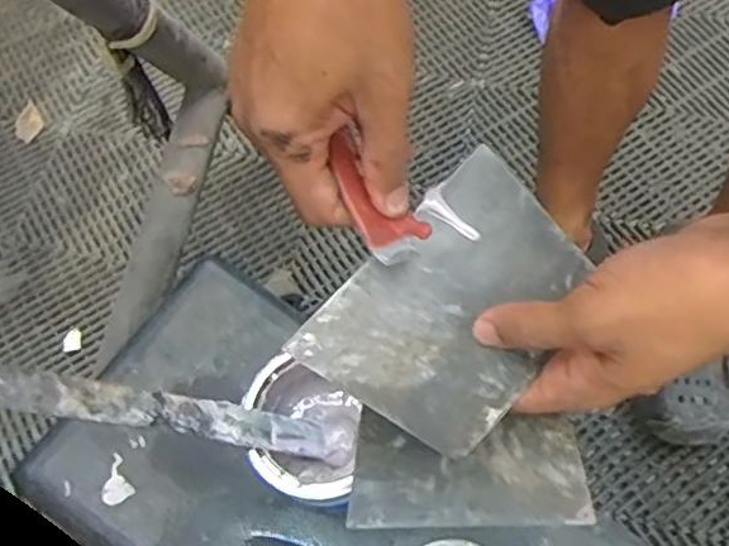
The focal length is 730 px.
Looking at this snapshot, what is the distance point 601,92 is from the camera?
2.340ft

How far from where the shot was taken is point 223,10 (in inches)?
48.21

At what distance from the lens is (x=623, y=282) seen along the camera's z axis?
11.15 inches

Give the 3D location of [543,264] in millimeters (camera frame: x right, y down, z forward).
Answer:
(89, -4, 359)

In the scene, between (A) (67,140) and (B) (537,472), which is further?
(A) (67,140)

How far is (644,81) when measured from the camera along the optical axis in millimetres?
719

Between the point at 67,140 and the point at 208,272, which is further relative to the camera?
the point at 67,140

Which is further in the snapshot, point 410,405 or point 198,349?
point 198,349

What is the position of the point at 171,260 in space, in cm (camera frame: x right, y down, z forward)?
(-19.3, -1.2, 74.1)

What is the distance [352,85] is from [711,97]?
966mm

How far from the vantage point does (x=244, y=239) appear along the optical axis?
104.4 cm

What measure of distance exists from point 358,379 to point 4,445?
749mm

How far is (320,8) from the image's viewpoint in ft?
0.973

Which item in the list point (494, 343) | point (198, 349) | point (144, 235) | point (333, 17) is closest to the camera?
point (333, 17)

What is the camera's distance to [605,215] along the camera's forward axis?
103.5cm

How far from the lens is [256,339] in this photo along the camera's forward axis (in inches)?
25.44

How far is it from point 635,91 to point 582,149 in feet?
0.263

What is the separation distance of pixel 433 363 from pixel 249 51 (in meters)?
0.166

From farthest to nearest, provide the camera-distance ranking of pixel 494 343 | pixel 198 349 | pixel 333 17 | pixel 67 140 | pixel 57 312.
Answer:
pixel 67 140, pixel 57 312, pixel 198 349, pixel 494 343, pixel 333 17

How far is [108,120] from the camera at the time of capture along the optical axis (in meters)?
1.131

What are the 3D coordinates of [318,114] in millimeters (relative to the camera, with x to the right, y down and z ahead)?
(-20, -68, 313)

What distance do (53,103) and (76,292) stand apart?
33.8cm

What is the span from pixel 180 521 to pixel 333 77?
0.412 metres
